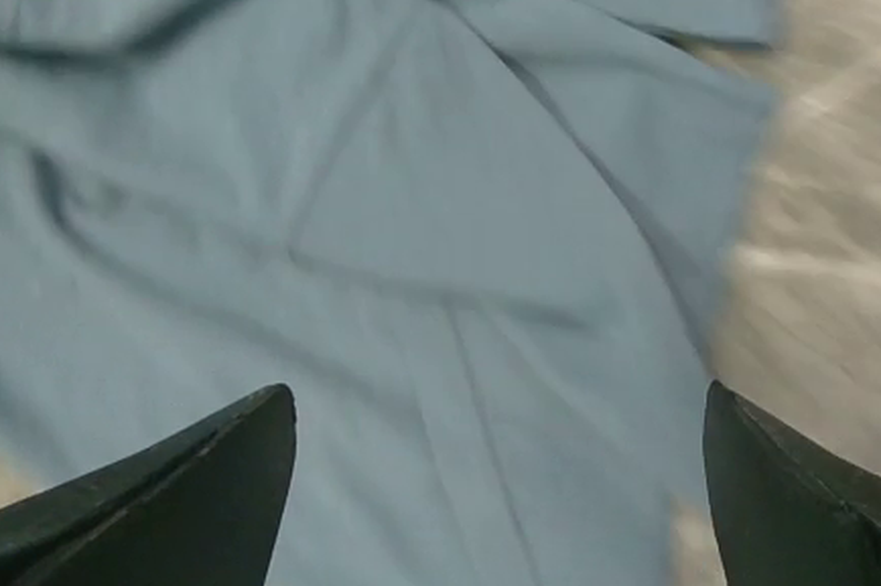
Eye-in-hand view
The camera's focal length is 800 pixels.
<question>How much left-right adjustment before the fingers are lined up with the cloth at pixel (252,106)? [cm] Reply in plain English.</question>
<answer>Maybe 10.1 cm left.</answer>
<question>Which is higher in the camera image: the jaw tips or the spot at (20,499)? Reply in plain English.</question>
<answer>The jaw tips are higher in the camera image.</answer>
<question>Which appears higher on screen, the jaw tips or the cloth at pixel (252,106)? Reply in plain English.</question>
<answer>The cloth at pixel (252,106) is higher in the image.</answer>
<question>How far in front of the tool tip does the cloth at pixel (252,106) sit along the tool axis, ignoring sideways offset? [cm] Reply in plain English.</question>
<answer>17.5 cm more.</answer>
